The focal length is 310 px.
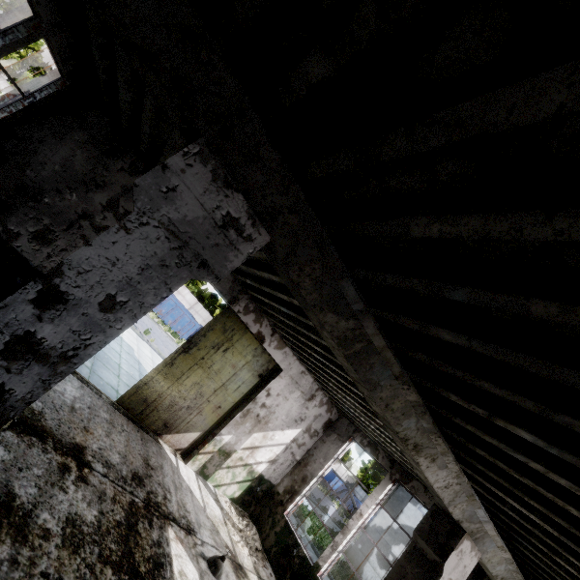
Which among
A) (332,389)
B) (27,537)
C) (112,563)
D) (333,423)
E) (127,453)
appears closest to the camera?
(27,537)

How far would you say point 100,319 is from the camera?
193cm

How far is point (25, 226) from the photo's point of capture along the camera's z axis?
21.3ft

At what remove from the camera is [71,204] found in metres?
6.77

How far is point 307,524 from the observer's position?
17.4m

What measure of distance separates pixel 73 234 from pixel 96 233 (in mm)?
428

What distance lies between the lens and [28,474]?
4.33 metres

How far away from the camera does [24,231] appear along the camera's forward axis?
256 inches

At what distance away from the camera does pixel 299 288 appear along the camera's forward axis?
8.85 ft

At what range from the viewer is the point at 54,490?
450 cm

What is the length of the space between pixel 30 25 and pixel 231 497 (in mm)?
11928

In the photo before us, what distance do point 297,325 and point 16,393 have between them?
206 inches

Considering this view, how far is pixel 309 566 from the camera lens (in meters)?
8.31

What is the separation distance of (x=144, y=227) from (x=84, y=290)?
52cm

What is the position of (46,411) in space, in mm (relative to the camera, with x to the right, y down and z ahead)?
(-4422, 2199, 5634)

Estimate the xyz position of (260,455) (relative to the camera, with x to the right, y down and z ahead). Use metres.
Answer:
(-0.97, 5.42, 10.21)

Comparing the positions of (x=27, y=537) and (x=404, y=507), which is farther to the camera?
(x=404, y=507)

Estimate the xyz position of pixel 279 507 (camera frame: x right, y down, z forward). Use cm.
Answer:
(-33, 698, 1001)

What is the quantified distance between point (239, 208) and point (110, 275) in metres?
0.94

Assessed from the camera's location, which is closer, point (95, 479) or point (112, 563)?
point (112, 563)

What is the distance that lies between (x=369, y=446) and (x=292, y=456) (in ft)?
8.94

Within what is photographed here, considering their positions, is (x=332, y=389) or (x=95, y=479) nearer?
(x=95, y=479)

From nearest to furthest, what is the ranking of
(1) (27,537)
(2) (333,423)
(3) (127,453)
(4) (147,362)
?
1. (1) (27,537)
2. (3) (127,453)
3. (2) (333,423)
4. (4) (147,362)
